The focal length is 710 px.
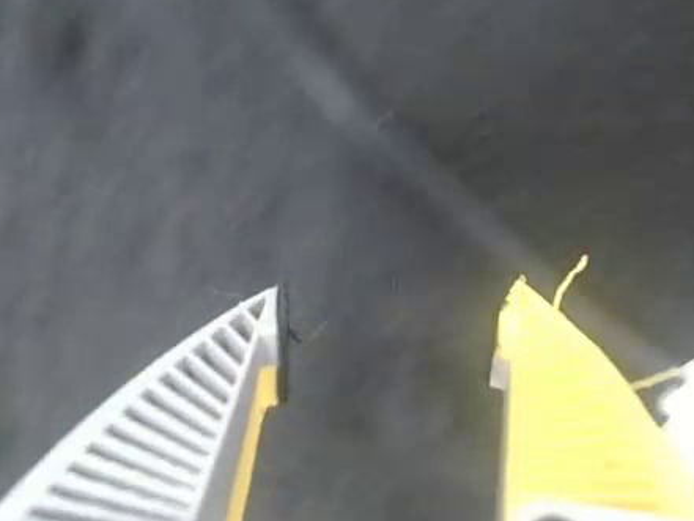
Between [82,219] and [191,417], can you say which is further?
[82,219]

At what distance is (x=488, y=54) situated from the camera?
0.14m

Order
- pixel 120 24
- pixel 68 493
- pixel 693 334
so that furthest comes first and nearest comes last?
1. pixel 693 334
2. pixel 120 24
3. pixel 68 493

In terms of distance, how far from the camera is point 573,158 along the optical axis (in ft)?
0.48

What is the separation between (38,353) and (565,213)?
0.12m

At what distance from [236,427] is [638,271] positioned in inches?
3.88

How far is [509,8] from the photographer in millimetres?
137

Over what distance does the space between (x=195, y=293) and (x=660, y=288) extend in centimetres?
10.2

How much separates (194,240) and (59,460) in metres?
0.07

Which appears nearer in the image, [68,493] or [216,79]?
[68,493]

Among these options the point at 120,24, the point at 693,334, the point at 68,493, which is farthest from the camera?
the point at 693,334

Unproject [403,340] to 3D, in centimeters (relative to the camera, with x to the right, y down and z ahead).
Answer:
(1.3, 1.8, 16.2)

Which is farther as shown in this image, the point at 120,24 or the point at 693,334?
the point at 693,334

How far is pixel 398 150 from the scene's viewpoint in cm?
14.7

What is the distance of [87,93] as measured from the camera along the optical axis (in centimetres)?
14.2

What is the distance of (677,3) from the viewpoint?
137 millimetres

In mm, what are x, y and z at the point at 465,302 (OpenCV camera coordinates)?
(26, 9, 159)

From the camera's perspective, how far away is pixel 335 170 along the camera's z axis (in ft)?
0.49

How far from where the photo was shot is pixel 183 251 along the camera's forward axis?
0.15 metres

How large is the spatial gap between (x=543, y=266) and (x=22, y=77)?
0.375 ft

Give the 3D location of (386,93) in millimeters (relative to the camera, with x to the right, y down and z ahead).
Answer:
(8, -34, 143)

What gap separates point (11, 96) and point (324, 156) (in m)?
0.06

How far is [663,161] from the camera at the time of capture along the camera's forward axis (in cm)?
14.8
